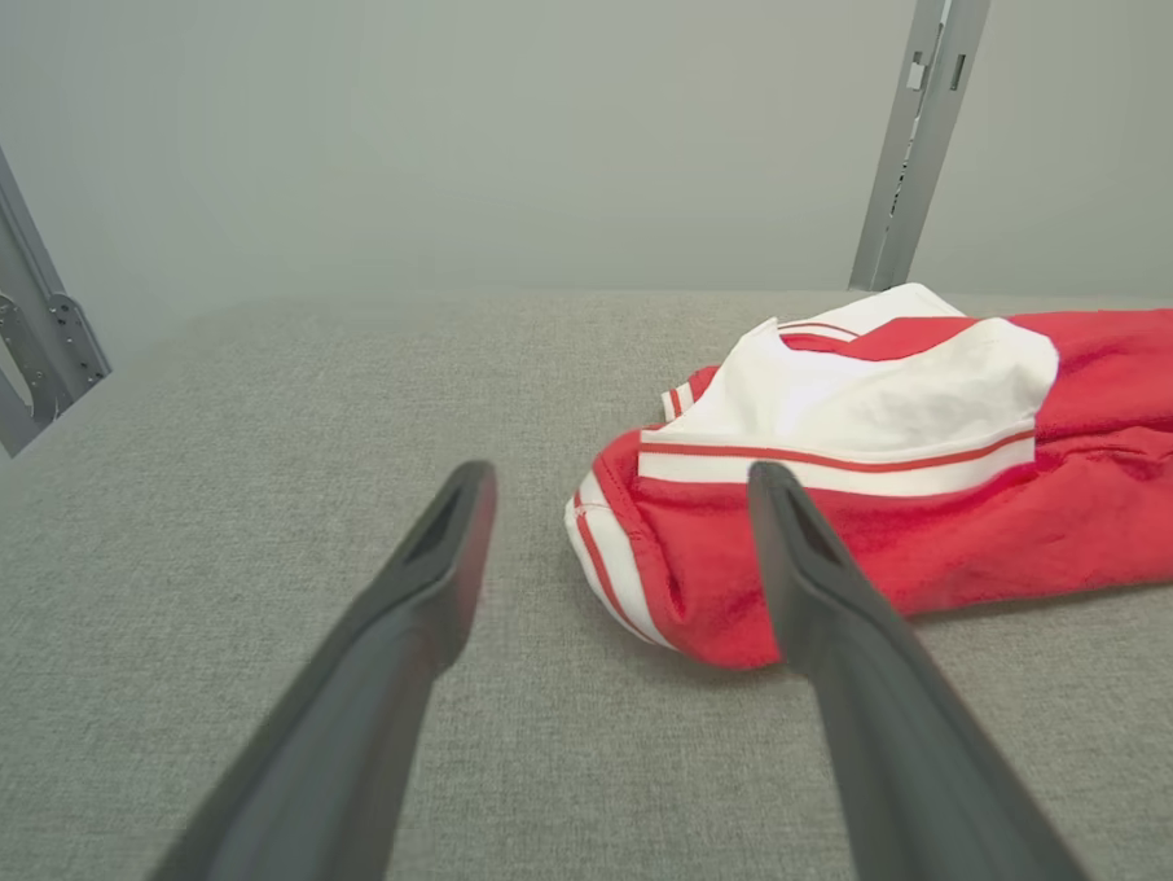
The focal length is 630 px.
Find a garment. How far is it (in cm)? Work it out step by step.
Location: (1067, 439)
Edge pixels: (972, 317), (1028, 598)
Size in the image = √((1028 − 972)² + (598 − 317)²) = 287 px
Real size ≈ 11.1 cm
Distance from the camera = focal length × real size ÷ size in the image = 630 × 11.1 ÷ 287 = 24.4 cm
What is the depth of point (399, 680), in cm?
7.1
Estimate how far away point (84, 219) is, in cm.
69.7
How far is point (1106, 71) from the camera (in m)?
0.656
